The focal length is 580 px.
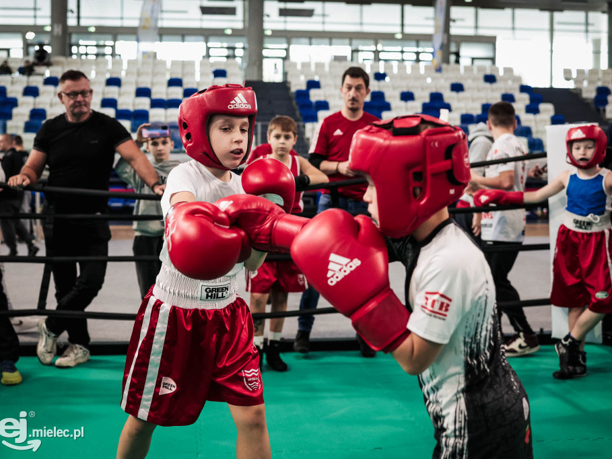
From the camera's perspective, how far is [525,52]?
19729 millimetres

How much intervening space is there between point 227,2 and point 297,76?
5.05m

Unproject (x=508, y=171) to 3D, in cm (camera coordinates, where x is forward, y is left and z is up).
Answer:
(352, -124, 35)

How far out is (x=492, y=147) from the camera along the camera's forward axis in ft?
12.1

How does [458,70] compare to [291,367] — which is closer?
[291,367]

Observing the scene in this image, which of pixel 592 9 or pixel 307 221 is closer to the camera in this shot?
pixel 307 221

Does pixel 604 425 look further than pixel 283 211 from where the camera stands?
Yes

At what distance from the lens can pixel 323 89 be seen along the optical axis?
13238 mm

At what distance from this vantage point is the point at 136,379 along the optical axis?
5.21 ft

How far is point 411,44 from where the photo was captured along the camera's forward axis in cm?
1927

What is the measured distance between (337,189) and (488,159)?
1.22 m

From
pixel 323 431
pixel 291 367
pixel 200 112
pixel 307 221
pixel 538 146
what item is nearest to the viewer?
pixel 307 221

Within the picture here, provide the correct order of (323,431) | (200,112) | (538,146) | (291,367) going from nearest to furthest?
(200,112)
(323,431)
(291,367)
(538,146)

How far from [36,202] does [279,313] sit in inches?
244

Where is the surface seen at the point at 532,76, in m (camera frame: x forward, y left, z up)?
(19.06, -7.54, 5.09)

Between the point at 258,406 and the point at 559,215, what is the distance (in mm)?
2305

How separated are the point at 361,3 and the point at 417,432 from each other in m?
16.4

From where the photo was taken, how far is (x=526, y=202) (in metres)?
3.03

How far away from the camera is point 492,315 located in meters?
1.18

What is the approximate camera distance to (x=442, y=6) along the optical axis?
47.3 feet

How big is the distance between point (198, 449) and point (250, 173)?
1261 mm

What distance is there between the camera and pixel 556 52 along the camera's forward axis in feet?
64.1

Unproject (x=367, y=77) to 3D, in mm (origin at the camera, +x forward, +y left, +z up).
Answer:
(3396, -365, 900)
